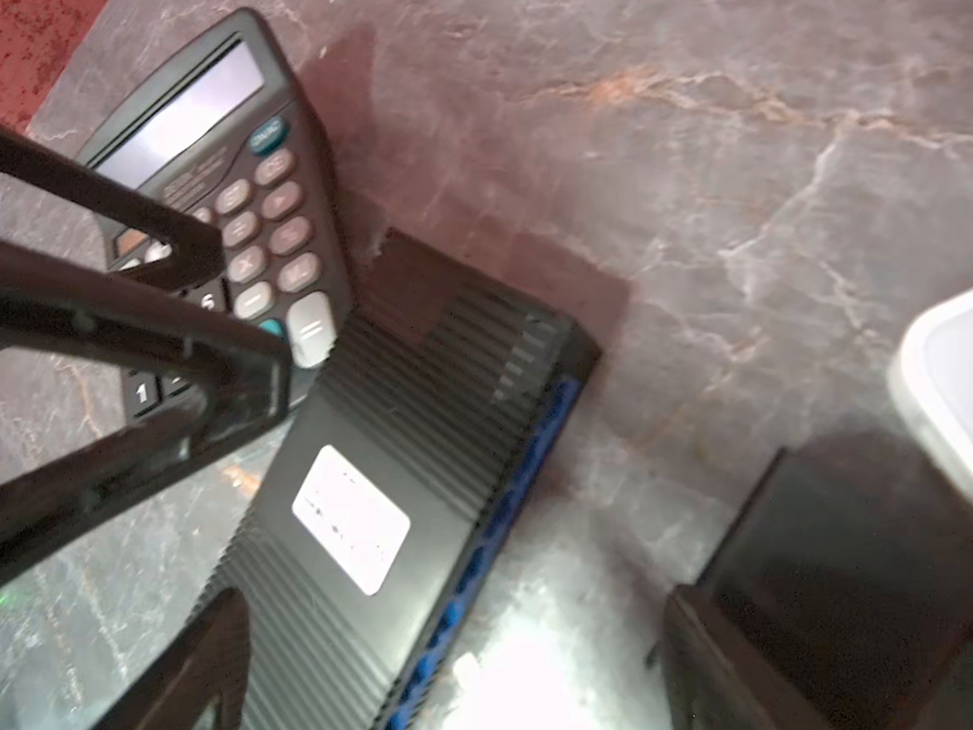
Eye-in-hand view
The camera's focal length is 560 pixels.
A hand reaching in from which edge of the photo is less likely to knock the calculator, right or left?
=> Right.
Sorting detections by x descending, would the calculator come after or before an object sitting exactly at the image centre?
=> After.
